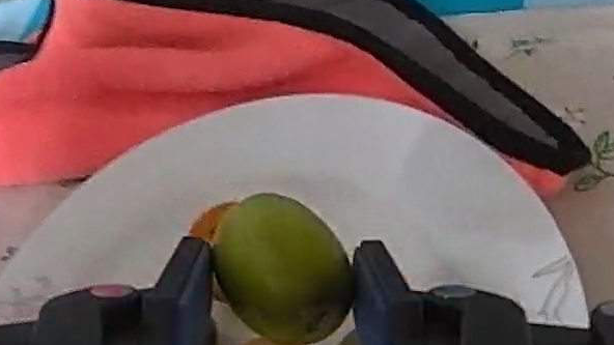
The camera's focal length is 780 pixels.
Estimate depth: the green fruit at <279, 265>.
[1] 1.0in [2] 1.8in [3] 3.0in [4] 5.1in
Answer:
4
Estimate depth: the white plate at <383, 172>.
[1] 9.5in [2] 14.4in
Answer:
1
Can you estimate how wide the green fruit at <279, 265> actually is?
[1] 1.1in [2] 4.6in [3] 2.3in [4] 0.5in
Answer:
1
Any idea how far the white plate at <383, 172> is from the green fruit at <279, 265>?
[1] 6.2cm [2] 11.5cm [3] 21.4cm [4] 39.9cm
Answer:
2
